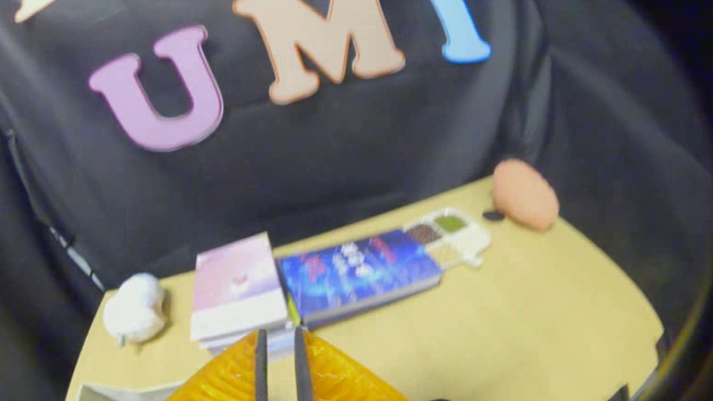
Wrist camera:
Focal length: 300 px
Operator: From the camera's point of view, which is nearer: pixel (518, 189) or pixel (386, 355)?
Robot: pixel (386, 355)
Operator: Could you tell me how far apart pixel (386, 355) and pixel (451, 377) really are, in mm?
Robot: roughly 105 mm
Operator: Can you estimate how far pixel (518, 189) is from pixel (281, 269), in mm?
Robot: roughly 504 mm
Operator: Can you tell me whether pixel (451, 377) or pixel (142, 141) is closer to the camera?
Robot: pixel (451, 377)
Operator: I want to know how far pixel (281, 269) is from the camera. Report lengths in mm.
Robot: roughly 480 mm
